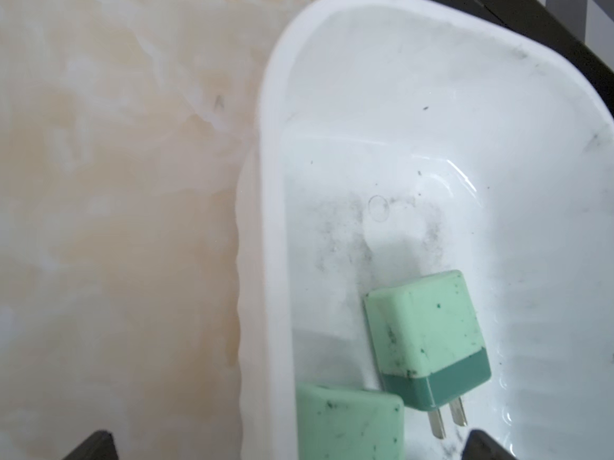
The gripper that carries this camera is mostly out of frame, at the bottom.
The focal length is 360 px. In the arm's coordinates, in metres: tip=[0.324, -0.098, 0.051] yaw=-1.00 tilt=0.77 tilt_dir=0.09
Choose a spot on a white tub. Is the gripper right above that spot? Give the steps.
White tub: pixel (441, 155)
Spot straight below the gripper: (248, 418)
Gap right in the image ≈ 0.100 m
Gap up in the image ≈ 0.113 m
Image right, in the arm's axes = (cos(yaw), sin(yaw)) = (cos(-1.00), sin(-1.00)) = (0.540, -0.841)
Image up, in the arm's axes = (-sin(yaw), cos(yaw)) = (0.841, 0.540)
Move = gap right × image right + gap up × image up = 0.100 × (0.540, -0.841) + 0.113 × (0.841, 0.540) = (0.149, -0.023) m
New position = tip + move = (0.324, -0.098) + (0.149, -0.023) = (0.473, -0.121) m
Length of the move = √(0.149² + (-0.023)²) = 0.151 m
Lined up (within 0.02 m)? 0.151 ≥ 0.02, so no
